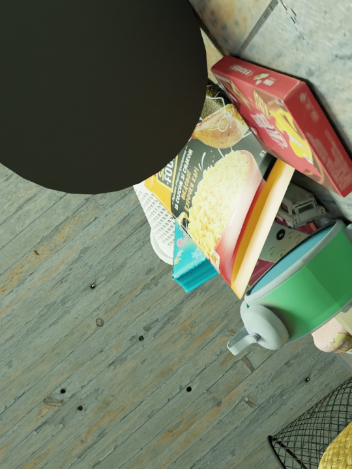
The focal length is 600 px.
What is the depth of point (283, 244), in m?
0.662
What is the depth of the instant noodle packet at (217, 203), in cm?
61.1
